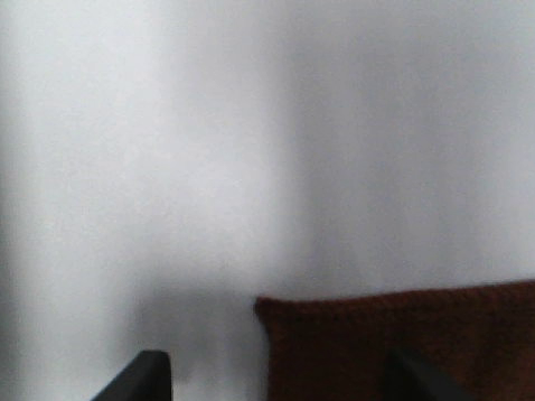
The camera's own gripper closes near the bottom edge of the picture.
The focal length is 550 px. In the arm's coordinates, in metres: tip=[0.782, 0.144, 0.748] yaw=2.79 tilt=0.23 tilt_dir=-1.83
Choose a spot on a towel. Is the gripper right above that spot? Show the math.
Towel: pixel (524, 364)
Where the gripper would land: (275, 366)
Offset right in the picture ≈ 0.060 m
Offset up in the picture ≈ 0.003 m
Picture right, in the arm's axes = (cos(yaw), sin(yaw)) = (cos(2.79), sin(2.79)) = (-0.939, 0.344)
Picture up, in the arm's axes = (-sin(yaw), cos(yaw)) = (-0.344, -0.939)
Move = offset right · picture right + offset up · picture up = 0.060 · (-0.939, 0.344) + 0.003 · (-0.344, -0.939) = (-0.057, 0.018) m
Target = tip + move = (0.782, 0.144) + (-0.057, 0.018) = (0.725, 0.162) m
Distance to move = √((-0.057)² + 0.018²) = 0.060 m
Lined up (within 0.02 m)? 0.060 ≥ 0.02, so no
